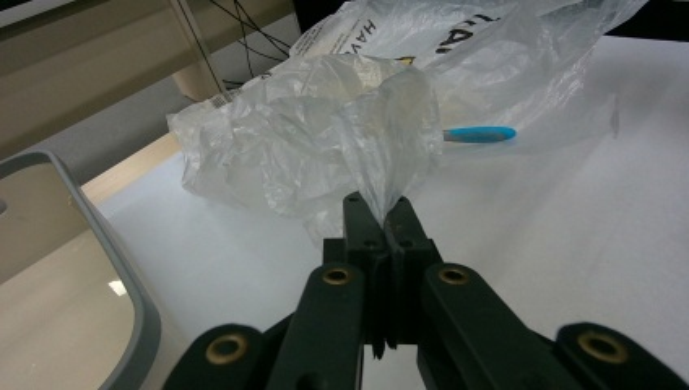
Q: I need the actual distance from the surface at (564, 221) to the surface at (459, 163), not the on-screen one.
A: 3.7 in or so.
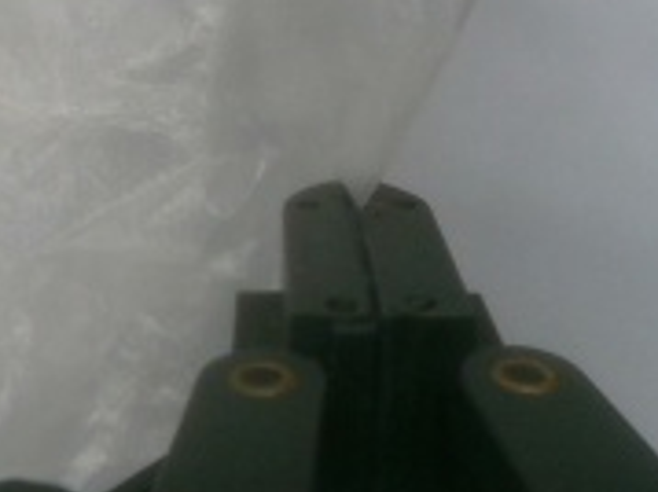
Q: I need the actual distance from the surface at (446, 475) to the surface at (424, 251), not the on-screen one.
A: 1.0 in or so.
